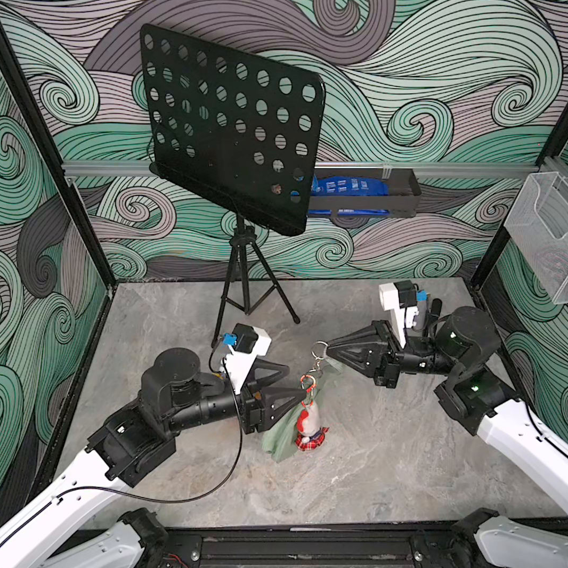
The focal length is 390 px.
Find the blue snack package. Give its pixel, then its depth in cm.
(332, 185), 93.8 cm
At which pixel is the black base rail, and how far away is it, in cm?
(378, 552), 75.9 cm
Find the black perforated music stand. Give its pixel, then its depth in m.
(243, 131), 0.682 m
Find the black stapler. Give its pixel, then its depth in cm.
(433, 313), 110.3 cm
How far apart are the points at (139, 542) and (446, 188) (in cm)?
104.9
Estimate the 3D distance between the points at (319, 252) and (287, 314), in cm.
23.4
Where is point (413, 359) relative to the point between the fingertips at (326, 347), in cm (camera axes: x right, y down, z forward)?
12.1, 1.5, -3.6
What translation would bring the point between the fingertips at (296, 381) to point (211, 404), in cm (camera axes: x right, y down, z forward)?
-12.1, 1.8, -7.2
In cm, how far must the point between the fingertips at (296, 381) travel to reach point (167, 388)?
21.6
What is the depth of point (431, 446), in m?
0.890
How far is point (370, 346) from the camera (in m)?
0.569
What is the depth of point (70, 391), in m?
1.040
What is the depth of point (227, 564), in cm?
74.7
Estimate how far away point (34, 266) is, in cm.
90.1
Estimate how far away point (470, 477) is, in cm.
84.5
